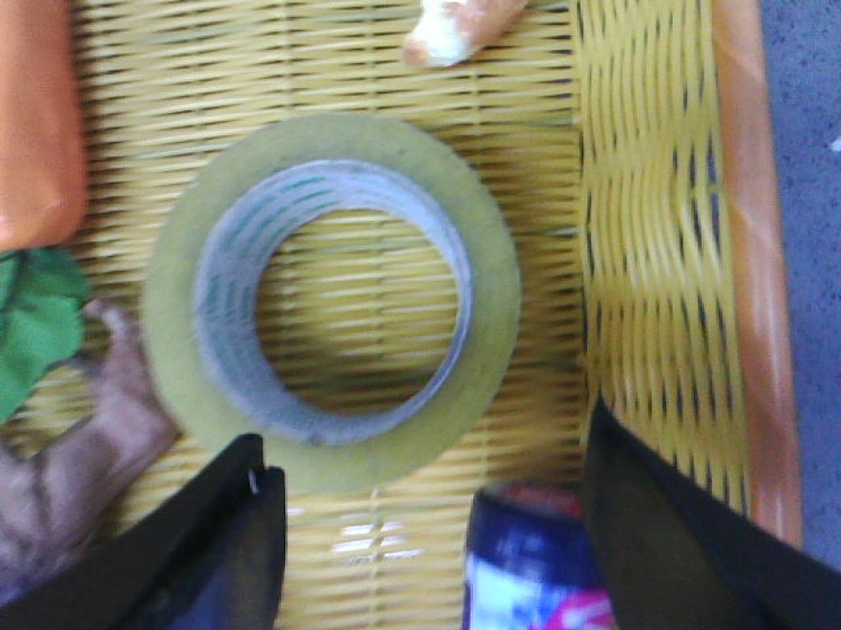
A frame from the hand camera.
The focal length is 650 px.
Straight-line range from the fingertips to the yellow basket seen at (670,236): 117 millimeters.
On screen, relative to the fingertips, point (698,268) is higher.
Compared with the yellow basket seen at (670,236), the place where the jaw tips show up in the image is lower.
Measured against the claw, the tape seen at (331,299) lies left.
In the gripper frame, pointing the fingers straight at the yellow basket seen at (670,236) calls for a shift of 72 millimeters right and 20 millimeters up.
